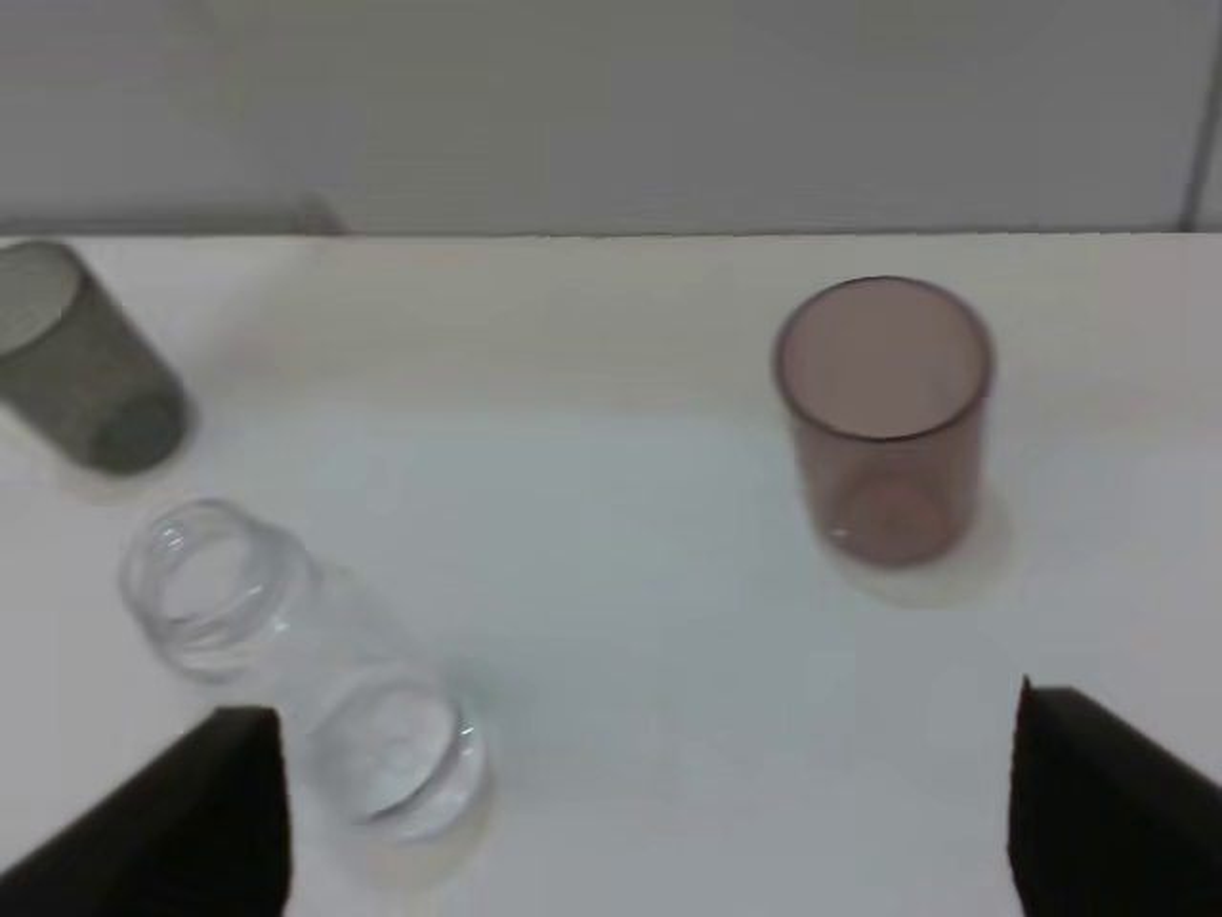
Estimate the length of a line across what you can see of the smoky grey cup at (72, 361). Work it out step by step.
True size ≈ 6.1 cm
Edges: (14, 410), (126, 318)
Size in the image = √((126 - 14)² + (410 - 318)²) = 145 px
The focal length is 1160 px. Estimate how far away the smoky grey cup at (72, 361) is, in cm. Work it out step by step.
Depth = focal length · true size / size in the image = 1160 · 6.1 / 145 = 48.8 cm
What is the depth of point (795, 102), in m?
0.520
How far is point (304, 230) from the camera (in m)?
0.657
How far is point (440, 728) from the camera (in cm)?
43.4
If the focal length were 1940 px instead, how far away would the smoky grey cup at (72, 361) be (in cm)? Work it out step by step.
Depth = focal length · true size / size in the image = 1940 · 6.1 / 145 = 81.6 cm
